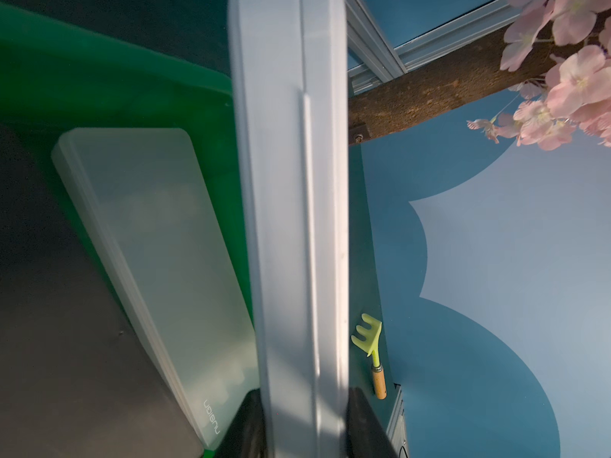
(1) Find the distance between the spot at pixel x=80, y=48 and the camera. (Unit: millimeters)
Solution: 108
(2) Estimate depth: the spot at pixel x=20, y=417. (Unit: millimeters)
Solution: 106
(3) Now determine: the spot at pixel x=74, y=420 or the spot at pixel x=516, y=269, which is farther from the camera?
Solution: spot at pixel x=516, y=269
